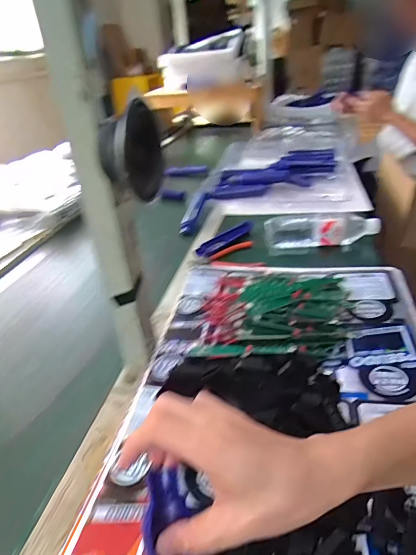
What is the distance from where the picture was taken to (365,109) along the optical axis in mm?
1440

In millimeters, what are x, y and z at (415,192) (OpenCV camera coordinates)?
(553, -225, 1015)

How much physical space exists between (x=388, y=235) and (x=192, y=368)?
0.826m

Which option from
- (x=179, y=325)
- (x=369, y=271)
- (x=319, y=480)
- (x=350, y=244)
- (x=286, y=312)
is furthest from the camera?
(x=350, y=244)

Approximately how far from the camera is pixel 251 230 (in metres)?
0.869

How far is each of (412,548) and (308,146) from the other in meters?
1.526

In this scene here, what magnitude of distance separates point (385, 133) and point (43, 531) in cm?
149.4

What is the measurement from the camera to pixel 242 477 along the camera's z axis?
24.8 centimetres

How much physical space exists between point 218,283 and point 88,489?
0.391m

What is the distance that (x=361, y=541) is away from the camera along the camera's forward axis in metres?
0.328

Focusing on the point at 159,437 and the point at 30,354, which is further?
the point at 30,354

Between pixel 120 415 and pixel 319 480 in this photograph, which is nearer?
pixel 319 480

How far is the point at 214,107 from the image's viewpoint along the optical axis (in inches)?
87.41

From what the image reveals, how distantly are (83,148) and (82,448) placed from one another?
1.116ft

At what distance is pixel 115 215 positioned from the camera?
42.7 centimetres

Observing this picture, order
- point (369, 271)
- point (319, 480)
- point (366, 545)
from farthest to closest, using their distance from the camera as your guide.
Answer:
point (369, 271)
point (366, 545)
point (319, 480)

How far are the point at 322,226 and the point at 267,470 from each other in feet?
1.967

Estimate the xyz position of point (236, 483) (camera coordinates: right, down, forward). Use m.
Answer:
(0.018, 0.134, 0.248)

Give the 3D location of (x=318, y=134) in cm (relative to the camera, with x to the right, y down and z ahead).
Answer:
(47.3, -60.8, 162.6)

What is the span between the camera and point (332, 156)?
1.190m

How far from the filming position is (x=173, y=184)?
1.394 metres

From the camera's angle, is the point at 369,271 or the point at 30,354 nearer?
the point at 30,354

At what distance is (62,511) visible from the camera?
38.2 centimetres
